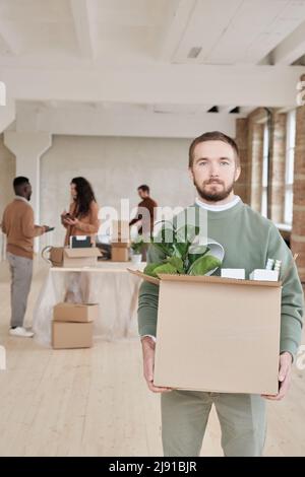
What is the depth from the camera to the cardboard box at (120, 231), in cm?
684.4
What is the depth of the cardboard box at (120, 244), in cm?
665.2
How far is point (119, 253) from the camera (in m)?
6.660
